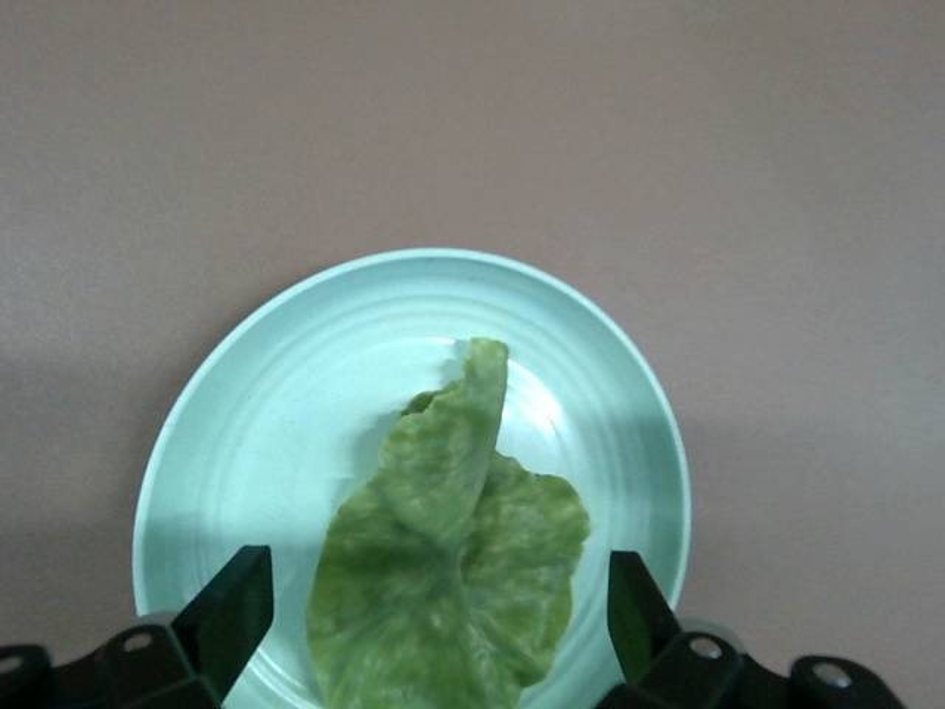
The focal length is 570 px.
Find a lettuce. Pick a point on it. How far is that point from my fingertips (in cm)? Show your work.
Where the fingertips would meet: pixel (441, 577), depth ~ 16.4 cm
Lettuce: pixel (440, 598), depth ~ 21.2 cm
Forward = object depth - fingertip depth = 21.2 - 16.4 = 4.8 cm
Right of the fingertips ~ -0.3 cm
Down from the fingertips ~ 2.6 cm
Total distance = sqrt(forward**2 + right**2 + down**2) = sqrt(4.8**2 + (-0.3)**2 + 2.6**2) = 5.5 cm
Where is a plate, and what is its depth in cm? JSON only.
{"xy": [281, 421], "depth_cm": 20.4}
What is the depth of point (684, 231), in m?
0.265
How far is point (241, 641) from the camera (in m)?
0.132
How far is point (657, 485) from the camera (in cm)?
23.0
